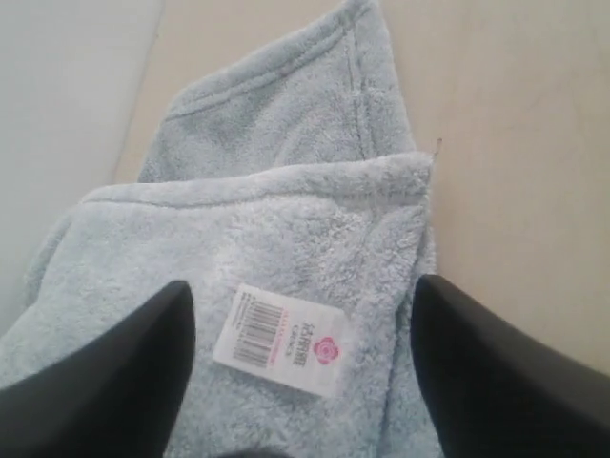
From this vantage point, how far off is pixel (45, 213)?
(A) 306 millimeters (B) 197 millimeters (C) 127 millimeters
(A)
Straight-line distance, pixel (53, 112) to pixel (358, 53)?
(A) 138 millimeters (B) 96 millimeters (C) 288 millimeters (D) 200 millimeters
(D)
Which sits closer to the camera, pixel (572, 394) or pixel (85, 93), in this frame?
(A) pixel (85, 93) (B) pixel (572, 394)
(B)
Distance of pixel (258, 101) from the lens?
(A) 260 millimeters (B) 427 millimeters
(A)
Compare the depth of pixel (358, 53) and pixel (118, 137). Which is farther?
(A) pixel (118, 137) (B) pixel (358, 53)
(A)
